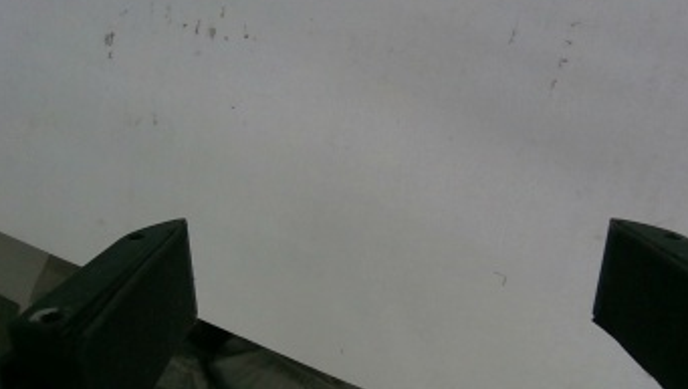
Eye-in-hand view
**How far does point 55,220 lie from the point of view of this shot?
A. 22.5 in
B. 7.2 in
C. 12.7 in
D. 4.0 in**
C. 12.7 in

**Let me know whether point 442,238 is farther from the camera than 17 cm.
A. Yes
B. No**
A. Yes

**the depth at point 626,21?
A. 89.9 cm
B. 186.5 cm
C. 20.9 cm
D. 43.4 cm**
C. 20.9 cm

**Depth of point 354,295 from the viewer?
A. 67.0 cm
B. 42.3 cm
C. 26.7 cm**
C. 26.7 cm

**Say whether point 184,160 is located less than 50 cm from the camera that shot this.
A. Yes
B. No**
A. Yes

